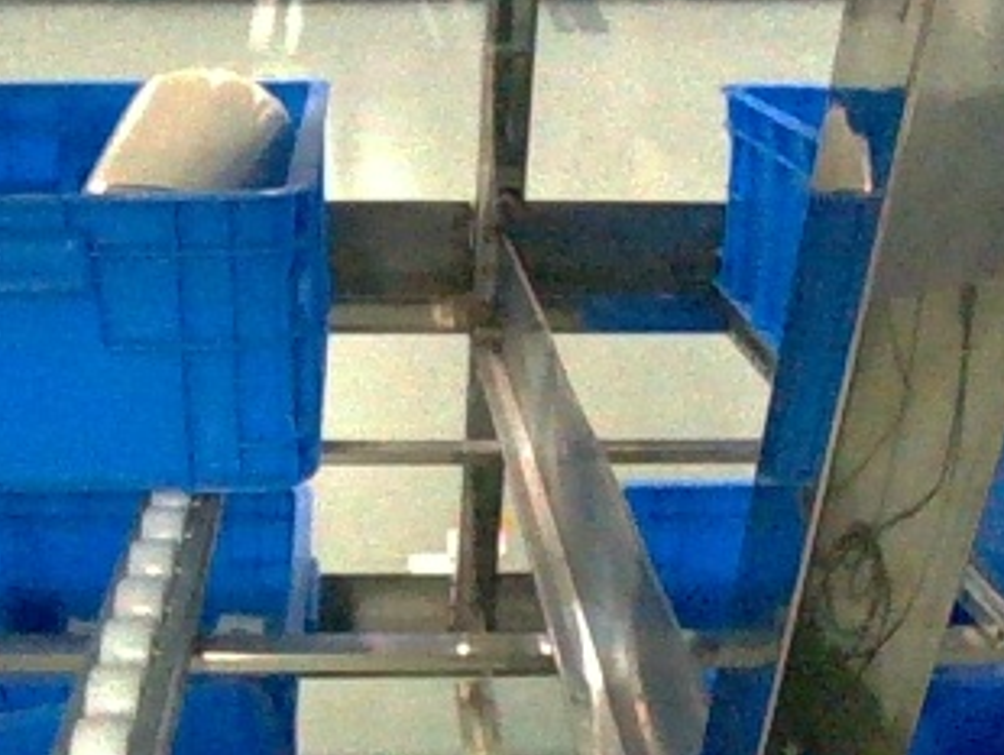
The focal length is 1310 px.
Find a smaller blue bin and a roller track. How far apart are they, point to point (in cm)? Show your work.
Smaller blue bin: pixel (1, 296), depth: about 64.1 cm
Roller track: pixel (114, 711), depth: about 52.9 cm
Difference across the image: about 18.9 cm
Depth difference = 64.1 - 52.9 = 11.2 cm
Straight-line distance = sqrt(difference across the image^2 + depth difference^2) = sqrt(18.9^2 + 11.2^2) = 22.0 cm
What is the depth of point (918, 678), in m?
0.304
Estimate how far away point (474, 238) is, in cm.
108.6
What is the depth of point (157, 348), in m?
0.659
